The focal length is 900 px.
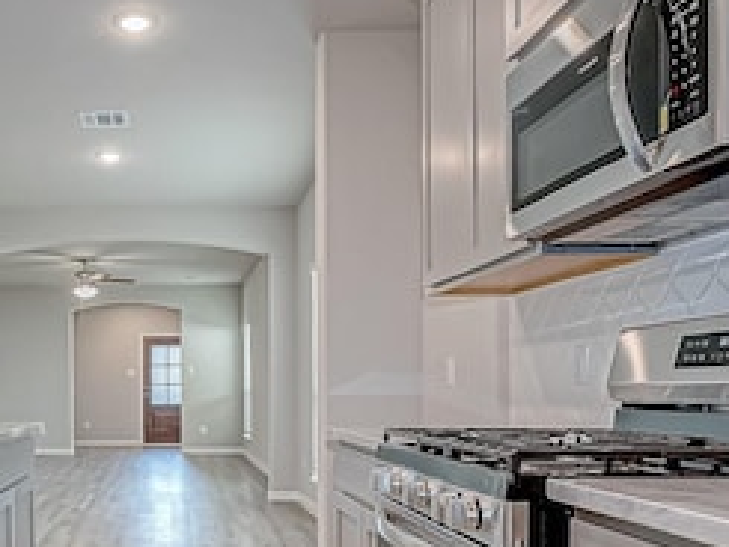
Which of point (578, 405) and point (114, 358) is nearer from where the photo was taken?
point (578, 405)

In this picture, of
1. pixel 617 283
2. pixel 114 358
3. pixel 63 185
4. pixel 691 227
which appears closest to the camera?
pixel 691 227

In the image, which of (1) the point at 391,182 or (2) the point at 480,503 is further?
(1) the point at 391,182

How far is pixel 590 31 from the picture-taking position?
1815 mm

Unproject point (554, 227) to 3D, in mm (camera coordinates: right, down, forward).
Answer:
(373, -92, 2045)

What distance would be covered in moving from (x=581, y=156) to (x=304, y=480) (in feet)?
19.3

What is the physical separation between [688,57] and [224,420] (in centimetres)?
1181

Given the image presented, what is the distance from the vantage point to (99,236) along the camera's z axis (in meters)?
7.49

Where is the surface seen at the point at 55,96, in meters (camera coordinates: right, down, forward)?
(-1.58, -0.92, 4.44)

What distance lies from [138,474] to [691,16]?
8.89 m

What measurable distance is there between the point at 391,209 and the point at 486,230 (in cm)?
162

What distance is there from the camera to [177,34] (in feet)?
12.3

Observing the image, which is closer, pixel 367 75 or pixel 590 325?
pixel 590 325

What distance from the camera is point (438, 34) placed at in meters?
2.92

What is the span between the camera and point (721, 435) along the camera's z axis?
1.92m

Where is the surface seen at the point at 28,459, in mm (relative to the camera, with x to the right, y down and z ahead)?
(-1357, 758, 3440)

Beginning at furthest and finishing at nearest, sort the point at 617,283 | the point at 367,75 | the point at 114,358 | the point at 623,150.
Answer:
1. the point at 114,358
2. the point at 367,75
3. the point at 617,283
4. the point at 623,150

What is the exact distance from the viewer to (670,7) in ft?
5.06

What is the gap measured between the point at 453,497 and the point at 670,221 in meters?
0.74

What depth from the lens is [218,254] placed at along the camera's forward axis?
9.13m

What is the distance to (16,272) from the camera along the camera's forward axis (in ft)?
33.5

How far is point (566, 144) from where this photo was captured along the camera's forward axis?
194 centimetres

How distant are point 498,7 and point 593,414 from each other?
1.06 metres
